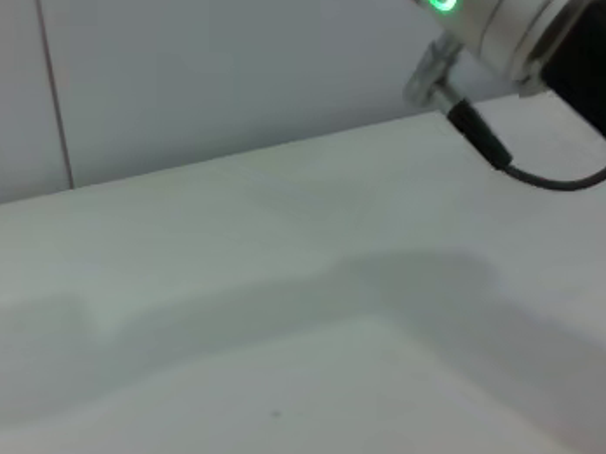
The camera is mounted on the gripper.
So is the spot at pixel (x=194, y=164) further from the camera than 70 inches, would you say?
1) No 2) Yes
1
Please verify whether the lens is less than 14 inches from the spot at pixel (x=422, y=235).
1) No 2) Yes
1
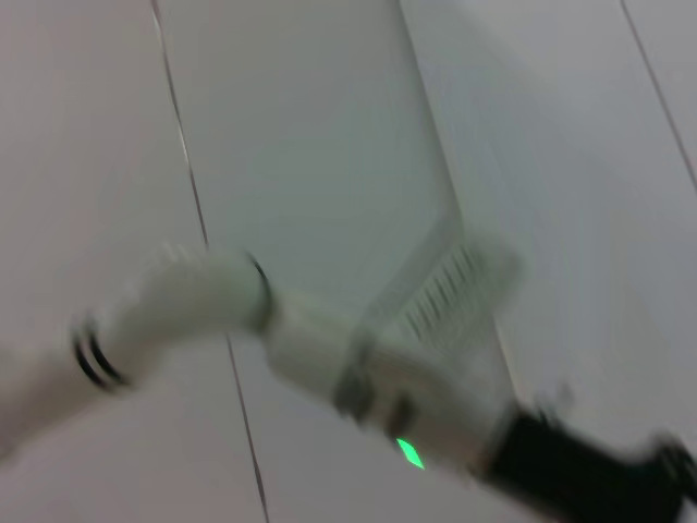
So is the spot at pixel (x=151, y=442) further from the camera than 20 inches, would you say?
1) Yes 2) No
1
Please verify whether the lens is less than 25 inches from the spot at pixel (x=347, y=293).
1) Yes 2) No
2
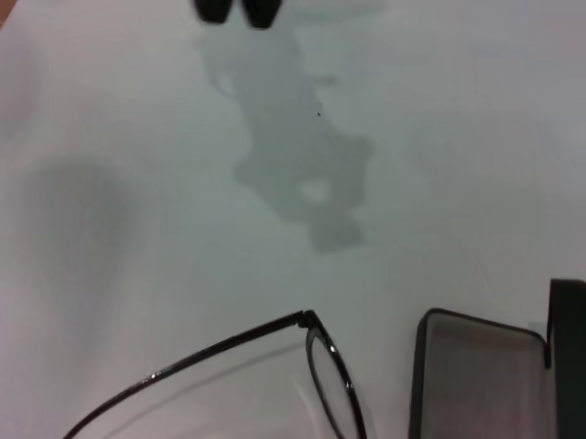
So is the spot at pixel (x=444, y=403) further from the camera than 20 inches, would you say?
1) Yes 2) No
2
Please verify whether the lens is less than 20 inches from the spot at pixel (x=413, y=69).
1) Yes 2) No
1
